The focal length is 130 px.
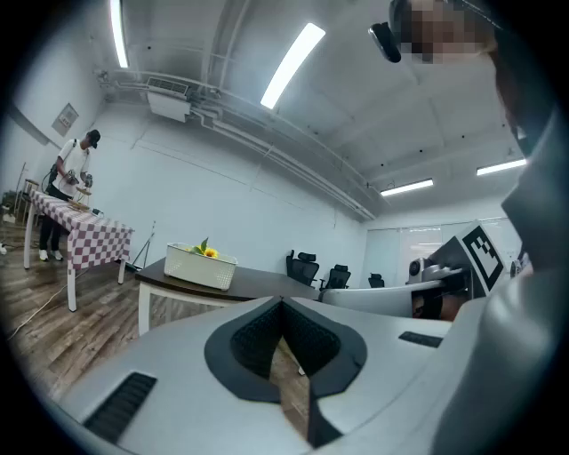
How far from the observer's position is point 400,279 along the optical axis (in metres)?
2.544

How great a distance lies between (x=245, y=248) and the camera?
7.637 feet

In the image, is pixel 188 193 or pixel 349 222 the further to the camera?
pixel 349 222

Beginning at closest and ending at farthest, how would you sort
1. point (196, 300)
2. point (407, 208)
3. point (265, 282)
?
point (196, 300) → point (265, 282) → point (407, 208)

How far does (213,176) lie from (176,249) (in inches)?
82.36

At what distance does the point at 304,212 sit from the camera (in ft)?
9.785

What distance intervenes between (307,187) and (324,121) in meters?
1.508

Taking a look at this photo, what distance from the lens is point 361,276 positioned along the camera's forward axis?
11.368ft

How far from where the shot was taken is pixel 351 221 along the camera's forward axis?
377.0cm

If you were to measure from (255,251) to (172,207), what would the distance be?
160.8cm

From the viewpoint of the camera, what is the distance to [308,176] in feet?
8.465

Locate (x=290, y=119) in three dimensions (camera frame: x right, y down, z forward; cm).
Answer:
(12.7, -228.1, 238.8)

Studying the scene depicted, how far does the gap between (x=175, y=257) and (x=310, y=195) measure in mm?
2997

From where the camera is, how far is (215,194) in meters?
2.146

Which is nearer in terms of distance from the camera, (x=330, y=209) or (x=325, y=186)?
(x=325, y=186)

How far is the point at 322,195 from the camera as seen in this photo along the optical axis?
3.296 meters

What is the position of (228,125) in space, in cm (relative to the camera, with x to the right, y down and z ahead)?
(-88.3, -162.5, 175.4)
